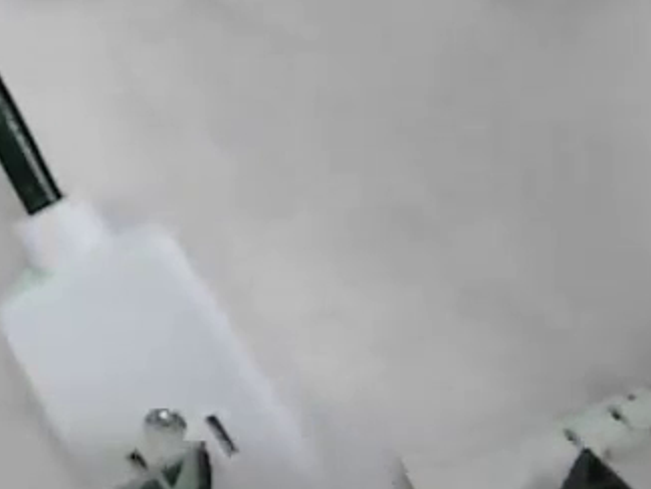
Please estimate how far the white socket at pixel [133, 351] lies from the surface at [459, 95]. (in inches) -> 2.5
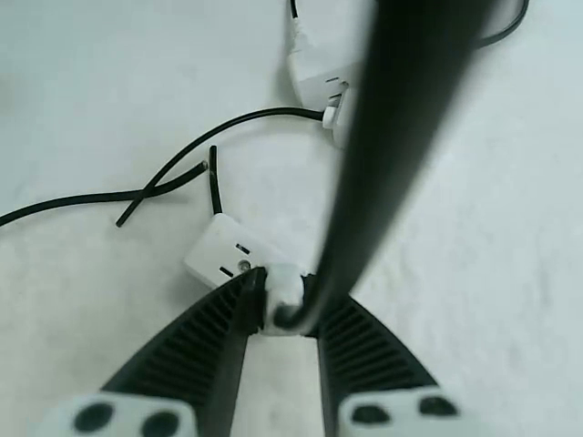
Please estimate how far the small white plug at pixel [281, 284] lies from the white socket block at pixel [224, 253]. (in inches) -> 2.2
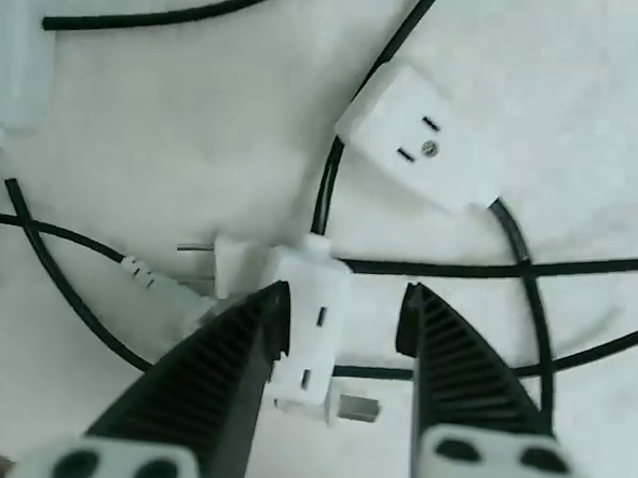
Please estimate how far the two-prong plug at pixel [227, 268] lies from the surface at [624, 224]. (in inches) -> 5.6
